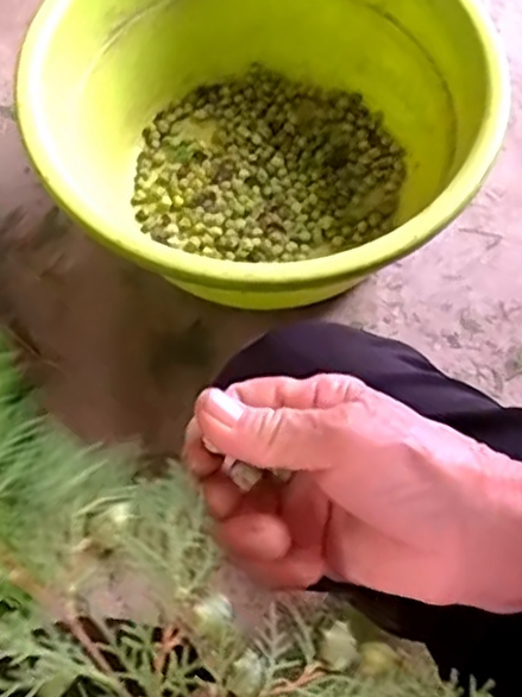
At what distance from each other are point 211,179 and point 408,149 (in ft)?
0.752

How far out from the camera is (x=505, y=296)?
843mm

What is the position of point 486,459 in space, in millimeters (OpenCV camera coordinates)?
(79, 39, 265)

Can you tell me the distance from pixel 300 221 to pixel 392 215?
0.106 meters

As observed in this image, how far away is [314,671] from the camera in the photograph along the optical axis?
250mm

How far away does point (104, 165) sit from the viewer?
84.9 centimetres

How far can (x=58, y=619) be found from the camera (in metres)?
0.236

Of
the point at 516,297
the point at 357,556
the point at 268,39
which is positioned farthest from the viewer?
the point at 268,39

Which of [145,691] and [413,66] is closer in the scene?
[145,691]

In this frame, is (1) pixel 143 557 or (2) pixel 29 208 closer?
(1) pixel 143 557

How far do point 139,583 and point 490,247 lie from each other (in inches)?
28.04

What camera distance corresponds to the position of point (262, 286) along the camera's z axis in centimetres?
64.7

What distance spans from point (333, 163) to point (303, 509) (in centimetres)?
66.9

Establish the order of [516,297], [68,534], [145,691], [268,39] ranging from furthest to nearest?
[268,39] → [516,297] → [68,534] → [145,691]

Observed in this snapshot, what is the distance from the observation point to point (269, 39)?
0.975m

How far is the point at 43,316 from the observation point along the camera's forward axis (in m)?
0.796

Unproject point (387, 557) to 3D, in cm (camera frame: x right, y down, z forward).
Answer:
(4.5, 7.4, 27.2)

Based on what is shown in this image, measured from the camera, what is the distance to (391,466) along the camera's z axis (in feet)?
0.841

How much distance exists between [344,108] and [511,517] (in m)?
0.751

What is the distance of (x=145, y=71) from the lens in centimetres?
89.3

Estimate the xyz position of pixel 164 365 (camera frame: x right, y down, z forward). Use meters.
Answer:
(-0.094, 0.017, 0.765)

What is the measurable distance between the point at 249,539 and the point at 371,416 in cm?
6.1
